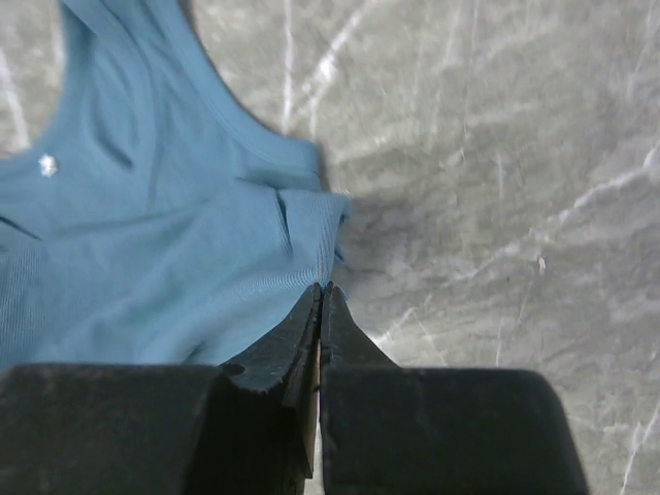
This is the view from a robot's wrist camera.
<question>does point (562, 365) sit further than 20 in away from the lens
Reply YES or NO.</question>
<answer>NO</answer>
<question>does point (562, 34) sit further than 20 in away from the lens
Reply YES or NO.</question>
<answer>NO</answer>
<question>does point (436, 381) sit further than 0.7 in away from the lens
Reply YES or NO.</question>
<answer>YES</answer>
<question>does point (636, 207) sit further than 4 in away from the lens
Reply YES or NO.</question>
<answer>YES</answer>
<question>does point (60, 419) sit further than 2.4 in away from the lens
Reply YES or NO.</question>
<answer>NO</answer>
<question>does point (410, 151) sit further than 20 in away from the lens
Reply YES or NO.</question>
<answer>NO</answer>
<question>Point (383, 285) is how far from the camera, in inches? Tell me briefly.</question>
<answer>I'd estimate 10.6 in.</answer>
